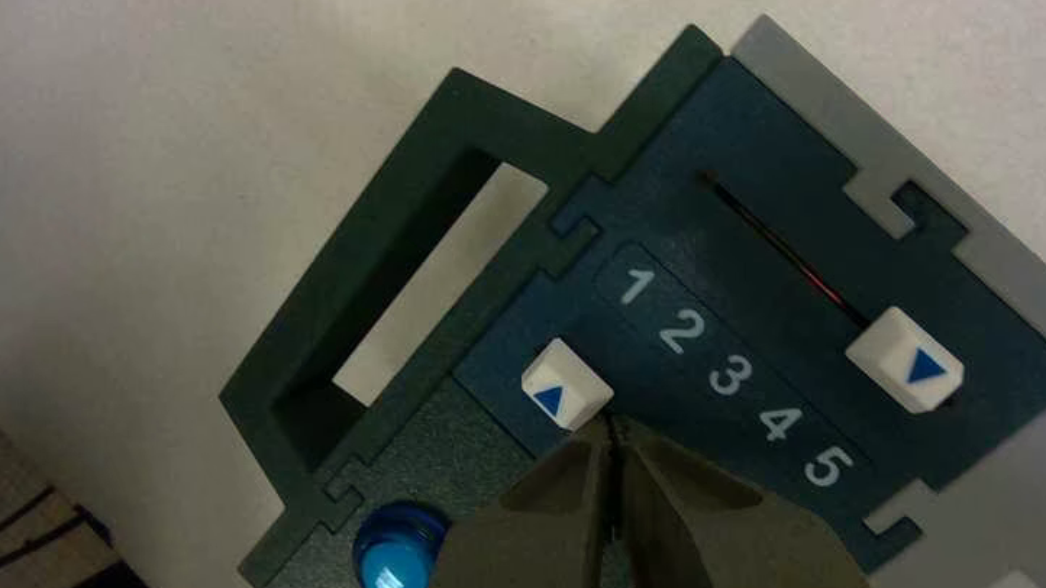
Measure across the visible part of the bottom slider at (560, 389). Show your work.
True size ≈ 1.5 cm
Edges: (541, 409), (587, 363)
Size in the image = sqrt((587 - 541)^2 + (409 - 363)^2) = 65 px
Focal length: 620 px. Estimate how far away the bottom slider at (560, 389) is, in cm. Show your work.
Depth = focal length * true size / size in the image = 620 * 1.5 / 65 = 14.3 cm
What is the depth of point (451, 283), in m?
0.25
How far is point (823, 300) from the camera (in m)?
0.13
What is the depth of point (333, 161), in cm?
24.9
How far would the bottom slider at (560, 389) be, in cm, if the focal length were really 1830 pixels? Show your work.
Depth = focal length * true size / size in the image = 1830 * 1.5 / 65 = 42.2 cm
